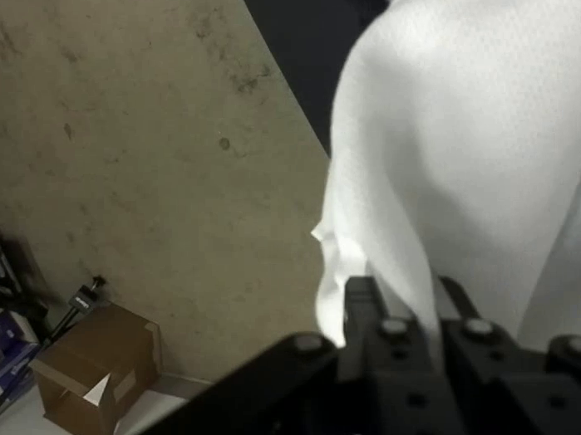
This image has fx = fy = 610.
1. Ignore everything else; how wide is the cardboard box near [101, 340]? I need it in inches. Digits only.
13.8
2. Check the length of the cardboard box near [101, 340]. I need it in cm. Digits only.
49.1
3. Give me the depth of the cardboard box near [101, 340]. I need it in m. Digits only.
2.137
